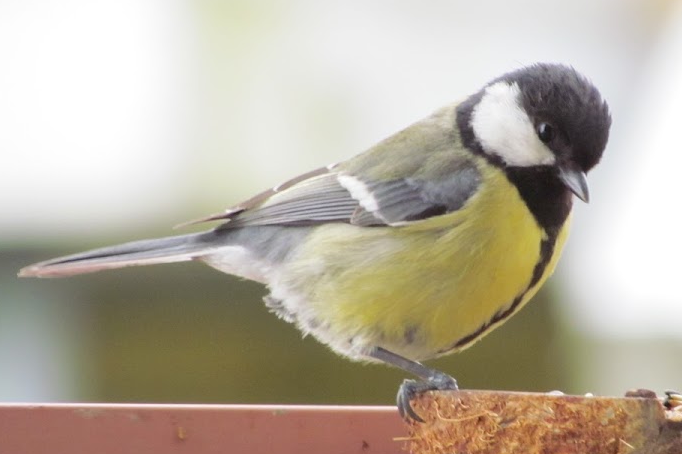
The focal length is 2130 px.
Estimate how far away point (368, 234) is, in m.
0.473
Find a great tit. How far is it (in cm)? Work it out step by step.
Position in the image: (409, 227)
Endpoints: (20, 275), (601, 155)
Apparent size = √((601 − 20)² + (275 − 155)²) = 593 px
True size ≈ 13.3 cm
Depth = focal length × true size / apparent size = 2130 × 13.3 / 593 = 47.8 cm
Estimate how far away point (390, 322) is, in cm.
45.8
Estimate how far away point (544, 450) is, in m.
0.352
